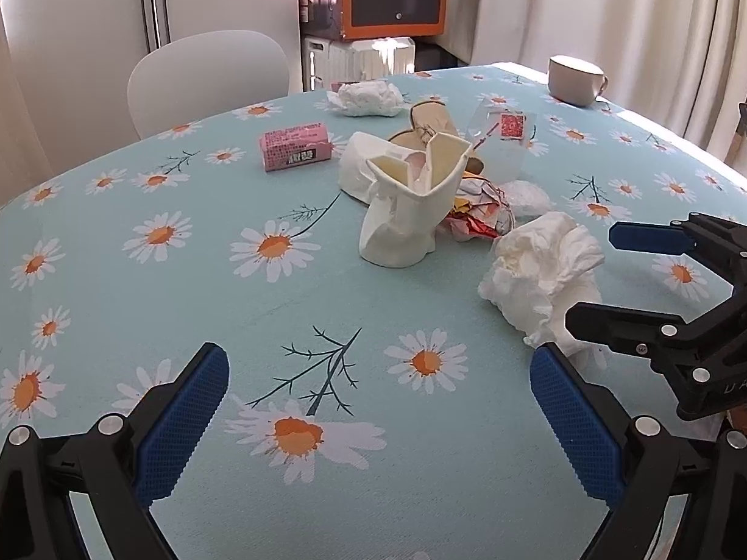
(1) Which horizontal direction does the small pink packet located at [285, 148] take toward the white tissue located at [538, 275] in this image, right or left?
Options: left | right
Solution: right
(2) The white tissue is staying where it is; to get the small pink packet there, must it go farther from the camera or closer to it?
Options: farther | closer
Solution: closer
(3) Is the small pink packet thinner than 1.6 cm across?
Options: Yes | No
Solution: No
